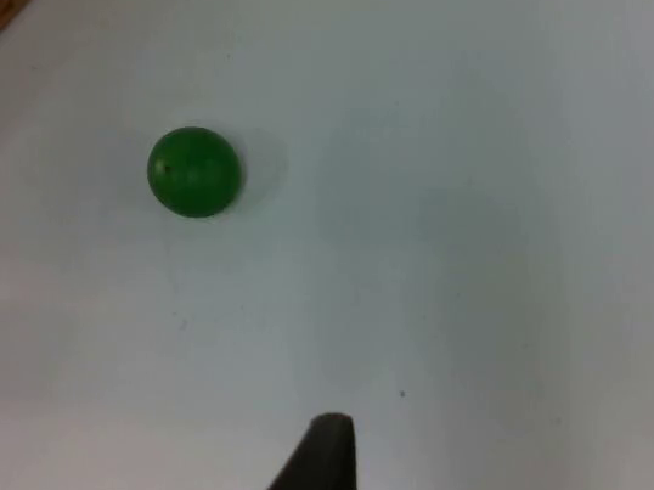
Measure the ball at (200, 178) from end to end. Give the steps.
Physical size ≈ 4.5 cm
Edges: (160, 138), (228, 206)
Size in the image = √((228 - 160)² + (206 - 138)²) = 96 px
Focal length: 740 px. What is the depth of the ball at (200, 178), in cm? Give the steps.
Depth = focal length · physical size / size in the image = 740 · 4.5 / 96 = 34.7 cm
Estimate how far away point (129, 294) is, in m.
0.375
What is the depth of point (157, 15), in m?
0.417
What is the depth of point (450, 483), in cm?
34.6
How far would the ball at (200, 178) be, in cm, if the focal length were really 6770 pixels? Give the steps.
Depth = focal length · physical size / size in the image = 6770 · 4.5 / 96 = 317.3 cm
